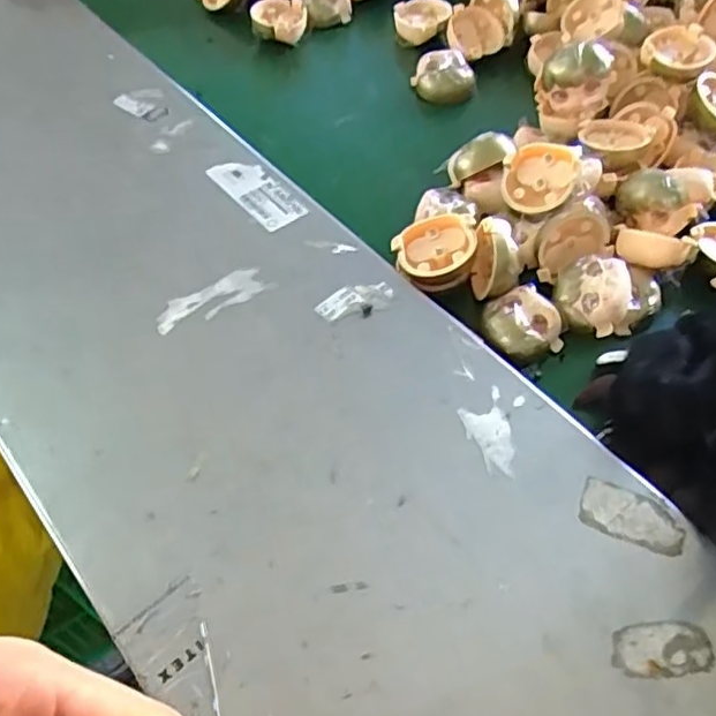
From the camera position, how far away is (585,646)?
0.29m

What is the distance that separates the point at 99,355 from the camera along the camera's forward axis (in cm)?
38.8

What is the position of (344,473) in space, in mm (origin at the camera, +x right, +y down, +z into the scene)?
(-7, 58, 343)

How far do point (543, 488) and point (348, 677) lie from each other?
0.13m

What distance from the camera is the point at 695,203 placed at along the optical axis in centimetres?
45.1

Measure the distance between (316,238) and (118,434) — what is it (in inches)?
6.82

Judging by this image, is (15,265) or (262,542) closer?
(262,542)

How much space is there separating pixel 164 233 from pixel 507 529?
0.28 m

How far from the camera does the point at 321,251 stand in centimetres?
43.5

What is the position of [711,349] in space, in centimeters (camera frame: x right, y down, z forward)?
(20.0, -0.4, 38.7)

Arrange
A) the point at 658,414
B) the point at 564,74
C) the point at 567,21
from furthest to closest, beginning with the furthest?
the point at 567,21 > the point at 564,74 > the point at 658,414

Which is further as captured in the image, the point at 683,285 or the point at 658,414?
the point at 683,285

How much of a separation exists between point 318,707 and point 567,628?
11.3cm

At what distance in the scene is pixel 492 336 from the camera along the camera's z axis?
0.42m

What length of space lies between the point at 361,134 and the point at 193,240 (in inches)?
6.88

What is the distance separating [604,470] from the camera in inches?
13.44

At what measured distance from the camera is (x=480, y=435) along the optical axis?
1.165ft

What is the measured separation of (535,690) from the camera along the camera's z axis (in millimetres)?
280

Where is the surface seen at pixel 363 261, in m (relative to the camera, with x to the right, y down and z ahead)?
(0.004, -0.060, 0.429)

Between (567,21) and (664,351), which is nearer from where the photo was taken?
(664,351)

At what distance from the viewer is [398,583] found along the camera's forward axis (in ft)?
1.01

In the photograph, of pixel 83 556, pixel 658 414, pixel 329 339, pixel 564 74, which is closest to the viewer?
pixel 83 556
